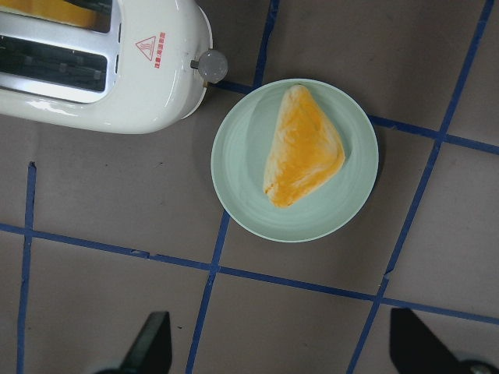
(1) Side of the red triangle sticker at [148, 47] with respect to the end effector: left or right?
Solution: left
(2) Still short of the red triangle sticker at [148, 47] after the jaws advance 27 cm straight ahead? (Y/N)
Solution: N
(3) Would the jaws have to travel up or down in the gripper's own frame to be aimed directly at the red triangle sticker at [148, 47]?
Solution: up
